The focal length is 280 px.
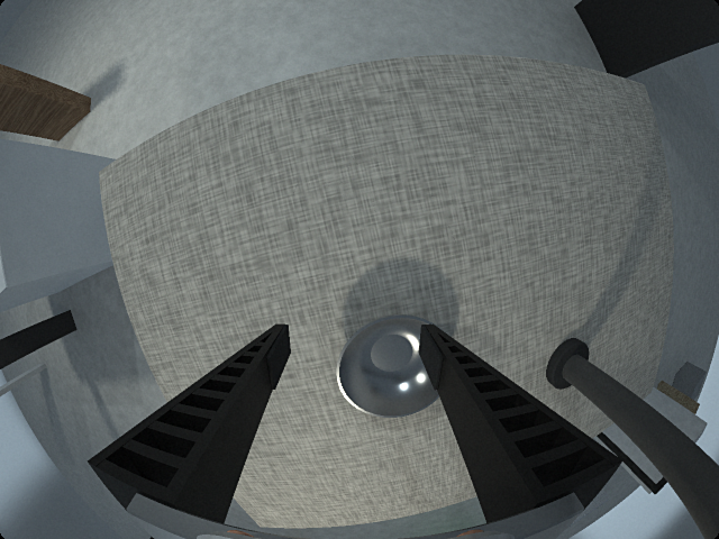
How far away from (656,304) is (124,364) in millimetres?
2071

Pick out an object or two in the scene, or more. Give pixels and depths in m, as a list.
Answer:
- bowl (385, 367): 0.346 m

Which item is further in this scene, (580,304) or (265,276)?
(580,304)

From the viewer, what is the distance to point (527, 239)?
12.88 inches

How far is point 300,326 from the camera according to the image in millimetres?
336

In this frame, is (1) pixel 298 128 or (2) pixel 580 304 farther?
(2) pixel 580 304

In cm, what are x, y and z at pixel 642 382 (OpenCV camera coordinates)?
(72.0, 28.8, 39.9)

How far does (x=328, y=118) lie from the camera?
295 mm

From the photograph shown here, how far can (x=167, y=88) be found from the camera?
2.712 ft

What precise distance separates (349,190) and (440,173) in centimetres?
11.1

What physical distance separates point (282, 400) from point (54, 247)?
955mm

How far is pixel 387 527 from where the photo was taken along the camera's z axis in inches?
50.77

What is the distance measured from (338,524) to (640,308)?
789 millimetres

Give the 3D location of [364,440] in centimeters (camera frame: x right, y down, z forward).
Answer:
(0.8, 26.4, 37.2)

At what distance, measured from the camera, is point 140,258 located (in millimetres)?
314

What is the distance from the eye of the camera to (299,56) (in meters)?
0.840

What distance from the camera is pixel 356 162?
306 millimetres
